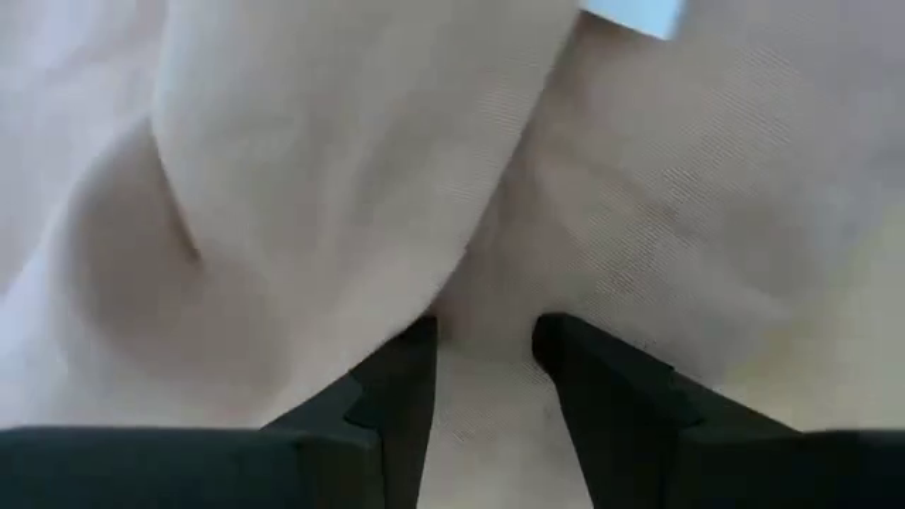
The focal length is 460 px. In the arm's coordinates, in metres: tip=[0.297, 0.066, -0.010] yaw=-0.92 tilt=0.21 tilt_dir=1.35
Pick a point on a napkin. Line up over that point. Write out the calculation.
Napkin: pixel (481, 306)
Going straight down, the gripper lands at: (498, 338)
Error right in the image ≈ -0.003 m
Error up in the image ≈ 0.009 m
Image right, in the arm's axes = (cos(yaw), sin(yaw)) = (cos(-0.92), sin(-0.92)) = (0.606, -0.796)
Image up, in the arm's axes = (-sin(yaw), cos(yaw)) = (0.796, 0.606)
Move = error right * image right + error up * image up = -0.003 * (0.606, -0.796) + 0.009 * (0.796, 0.606) = (0.005, 0.008) m
Target = tip + move = (0.297, 0.066) + (0.005, 0.008) = (0.302, 0.074) m
Distance to move = sqrt(0.005^2 + 0.008^2) = 0.009 m
Already lined up (within 0.02 m)? 0.009 < 0.02, so yes
